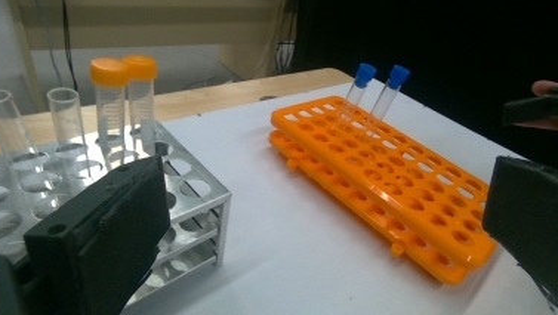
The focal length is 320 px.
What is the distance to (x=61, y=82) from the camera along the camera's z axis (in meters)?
1.451

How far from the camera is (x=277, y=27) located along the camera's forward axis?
72.96 inches

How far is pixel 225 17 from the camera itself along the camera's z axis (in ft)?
5.532

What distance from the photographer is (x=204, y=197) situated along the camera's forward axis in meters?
0.199

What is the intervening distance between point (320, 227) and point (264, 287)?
8.5cm

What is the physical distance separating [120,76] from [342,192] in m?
0.212

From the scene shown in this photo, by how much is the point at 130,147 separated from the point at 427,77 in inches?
47.01

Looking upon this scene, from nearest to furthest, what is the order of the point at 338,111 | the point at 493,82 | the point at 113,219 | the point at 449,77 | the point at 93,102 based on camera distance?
the point at 113,219
the point at 338,111
the point at 493,82
the point at 449,77
the point at 93,102

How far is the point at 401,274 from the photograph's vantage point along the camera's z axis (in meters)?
0.271

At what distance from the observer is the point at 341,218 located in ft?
1.030

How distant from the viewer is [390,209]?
273 mm

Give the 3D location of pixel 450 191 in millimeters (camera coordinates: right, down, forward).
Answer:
(164, 32, 299)

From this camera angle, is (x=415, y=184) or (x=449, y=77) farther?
(x=449, y=77)

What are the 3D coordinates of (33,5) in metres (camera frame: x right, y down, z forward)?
(-0.883, -0.549, 1.191)

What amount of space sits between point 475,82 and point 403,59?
0.974ft

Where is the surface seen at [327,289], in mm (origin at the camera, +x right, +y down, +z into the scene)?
(38, 103, 248)

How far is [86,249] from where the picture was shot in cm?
5.8

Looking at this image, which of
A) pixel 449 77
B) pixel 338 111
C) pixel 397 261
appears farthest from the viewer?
pixel 449 77

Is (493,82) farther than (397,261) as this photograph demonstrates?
Yes

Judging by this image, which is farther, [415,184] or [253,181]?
[253,181]

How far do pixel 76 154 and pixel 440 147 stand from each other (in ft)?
1.482

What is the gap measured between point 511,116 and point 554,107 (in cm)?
3.7

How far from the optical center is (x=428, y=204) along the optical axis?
27.5 centimetres
